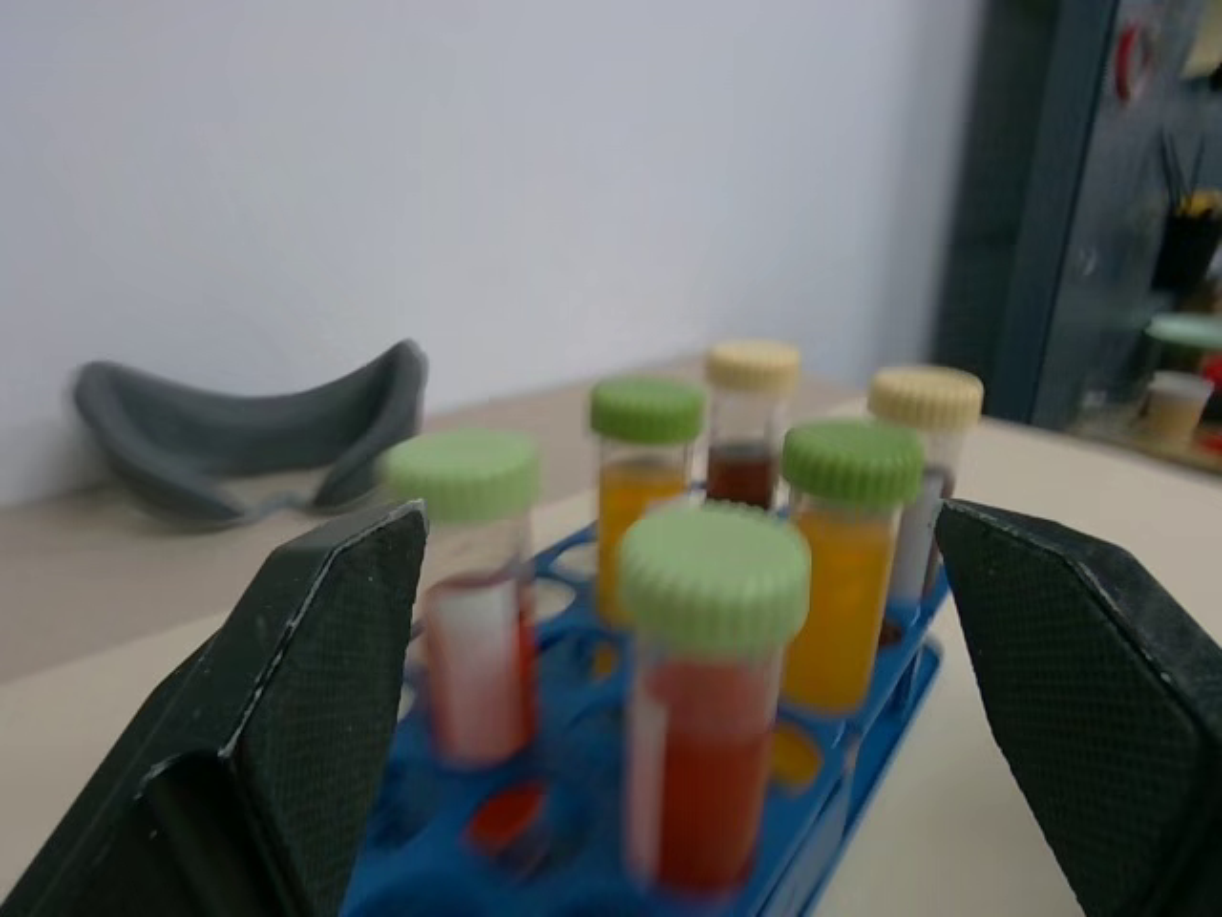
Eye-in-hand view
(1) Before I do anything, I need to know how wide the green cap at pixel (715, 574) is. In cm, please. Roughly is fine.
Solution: 3 centimetres
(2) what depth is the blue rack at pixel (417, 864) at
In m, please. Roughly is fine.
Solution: 0.15 metres
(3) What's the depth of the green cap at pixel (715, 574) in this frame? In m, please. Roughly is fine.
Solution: 0.13 metres
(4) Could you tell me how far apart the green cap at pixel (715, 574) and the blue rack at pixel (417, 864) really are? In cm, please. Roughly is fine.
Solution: 9 centimetres
